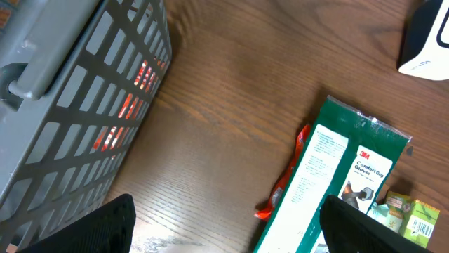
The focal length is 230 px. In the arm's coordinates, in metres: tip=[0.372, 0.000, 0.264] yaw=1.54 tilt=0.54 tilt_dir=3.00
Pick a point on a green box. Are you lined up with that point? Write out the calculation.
Green box: at (421, 215)
Spot straight below the gripper: (213, 161)
Gap right in the picture ≈ 0.295 m
Gap up in the picture ≈ -0.069 m
Picture right, in the arm's axes = (cos(yaw), sin(yaw)) = (cos(1.54), sin(1.54)) = (0.031, 1.000)
Picture up, in the arm's axes = (-sin(yaw), cos(yaw)) = (-1.000, 0.031)
Move = gap right · picture right + gap up · picture up = 0.295 · (0.031, 1.000) + (-0.069) · (-1.000, 0.031) = (0.078, 0.293) m
New position = tip + move = (0.372, 0.000) + (0.078, 0.293) = (0.450, 0.293) m
Length of the move = √(0.078² + 0.293²) = 0.303 m
Lined up (within 0.02 m)? 0.303 ≥ 0.02, so no
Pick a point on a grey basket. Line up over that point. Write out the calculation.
Grey basket: at (116, 69)
Spot straight below the gripper: (213, 161)
Gap right in the picture ≈ -0.079 m
Gap up in the picture ≈ 0.083 m
Picture right, in the arm's axes = (cos(yaw), sin(yaw)) = (cos(1.54), sin(1.54)) = (0.031, 1.000)
Picture up, in the arm's axes = (-sin(yaw), cos(yaw)) = (-1.000, 0.031)
Move = gap right · picture right + gap up · picture up = -0.079 · (0.031, 1.000) + 0.083 · (-1.000, 0.031) = (-0.085, -0.076) m
New position = tip + move = (0.372, 0.000) + (-0.085, -0.076) = (0.287, -0.076) m
Length of the move = √((-0.085)² + (-0.076)²) = 0.114 m
Lined up to begin with (within 0.02 m)? 0.114 ≥ 0.02, so no
